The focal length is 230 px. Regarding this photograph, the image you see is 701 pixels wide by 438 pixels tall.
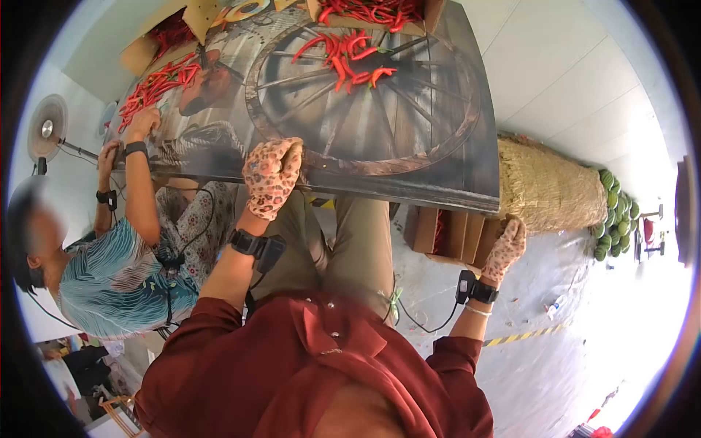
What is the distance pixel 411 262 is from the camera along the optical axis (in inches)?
41.47

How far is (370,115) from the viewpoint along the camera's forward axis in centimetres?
36.7

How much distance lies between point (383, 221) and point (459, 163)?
217 millimetres

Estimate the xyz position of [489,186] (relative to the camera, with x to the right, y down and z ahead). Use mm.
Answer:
(249, -49, 350)

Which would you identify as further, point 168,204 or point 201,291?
point 168,204

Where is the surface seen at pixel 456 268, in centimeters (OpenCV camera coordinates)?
(53.3, 28.0, 103.1)

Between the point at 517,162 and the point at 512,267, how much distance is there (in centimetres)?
59.2

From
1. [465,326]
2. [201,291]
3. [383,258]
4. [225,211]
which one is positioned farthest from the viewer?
[225,211]

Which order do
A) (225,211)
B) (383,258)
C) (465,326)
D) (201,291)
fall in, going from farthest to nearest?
(225,211), (383,258), (465,326), (201,291)

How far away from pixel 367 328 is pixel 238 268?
0.759ft

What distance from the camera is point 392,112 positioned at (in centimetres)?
36.6

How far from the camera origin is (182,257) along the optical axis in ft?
1.589

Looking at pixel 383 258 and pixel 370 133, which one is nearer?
pixel 370 133

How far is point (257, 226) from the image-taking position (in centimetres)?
33.8

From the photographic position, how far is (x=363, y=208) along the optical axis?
0.496 metres

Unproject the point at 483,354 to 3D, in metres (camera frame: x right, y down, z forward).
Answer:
(0.797, 0.855, 0.992)

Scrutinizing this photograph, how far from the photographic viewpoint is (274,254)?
0.360m

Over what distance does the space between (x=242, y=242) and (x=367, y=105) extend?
31.6cm

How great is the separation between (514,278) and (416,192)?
1.158 m

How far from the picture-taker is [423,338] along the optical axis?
3.291ft

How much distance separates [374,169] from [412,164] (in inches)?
2.59

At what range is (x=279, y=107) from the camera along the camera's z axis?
0.370 m
